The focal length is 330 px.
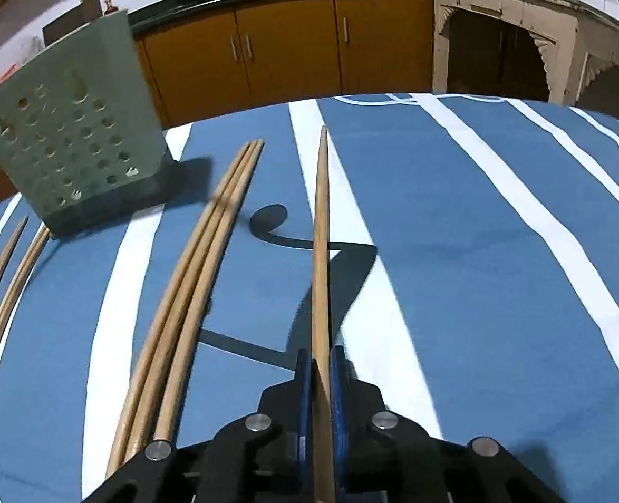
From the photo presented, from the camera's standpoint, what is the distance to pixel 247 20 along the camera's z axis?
1013mm

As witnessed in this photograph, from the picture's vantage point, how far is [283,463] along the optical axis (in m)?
0.060

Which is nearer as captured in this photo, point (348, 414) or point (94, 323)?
point (348, 414)

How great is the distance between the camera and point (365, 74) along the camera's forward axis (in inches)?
48.81

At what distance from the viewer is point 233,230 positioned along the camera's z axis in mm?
194

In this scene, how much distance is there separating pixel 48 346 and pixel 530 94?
1.990 m

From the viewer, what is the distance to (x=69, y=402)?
0.404 feet

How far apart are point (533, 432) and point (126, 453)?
17.1cm

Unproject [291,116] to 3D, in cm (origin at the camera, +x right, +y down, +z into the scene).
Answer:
(-1.8, -13.2, 29.9)

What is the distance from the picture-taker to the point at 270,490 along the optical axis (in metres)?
0.057

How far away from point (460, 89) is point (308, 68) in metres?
0.727

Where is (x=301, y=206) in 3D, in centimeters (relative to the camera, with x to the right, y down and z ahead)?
(-0.5, -2.8, 20.2)

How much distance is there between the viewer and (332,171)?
22.6cm

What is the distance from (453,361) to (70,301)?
225 millimetres

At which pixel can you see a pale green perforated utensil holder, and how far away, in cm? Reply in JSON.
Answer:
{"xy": [68, 144], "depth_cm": 17.3}

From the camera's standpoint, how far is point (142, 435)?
10.9 centimetres

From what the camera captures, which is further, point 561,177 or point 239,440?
point 561,177

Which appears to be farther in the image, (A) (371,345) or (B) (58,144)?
(B) (58,144)
